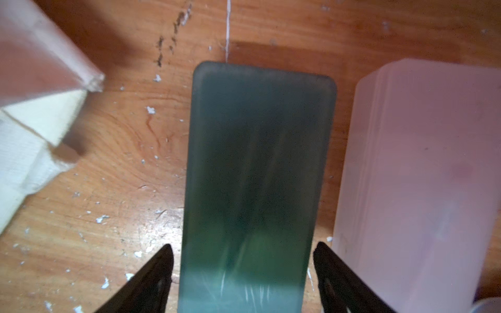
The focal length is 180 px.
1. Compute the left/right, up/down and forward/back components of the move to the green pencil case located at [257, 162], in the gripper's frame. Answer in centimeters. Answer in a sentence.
You'd move 0.5 cm right, 4.8 cm up and 0.8 cm forward.
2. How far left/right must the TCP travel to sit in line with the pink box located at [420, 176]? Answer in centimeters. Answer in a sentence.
That's 10.6 cm right.
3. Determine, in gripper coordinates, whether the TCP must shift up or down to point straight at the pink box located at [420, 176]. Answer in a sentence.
For pointing at the pink box located at [420, 176], the required vertical shift in the gripper frame is up.
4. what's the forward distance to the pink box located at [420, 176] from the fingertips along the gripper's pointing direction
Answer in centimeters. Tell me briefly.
2.8 cm forward.
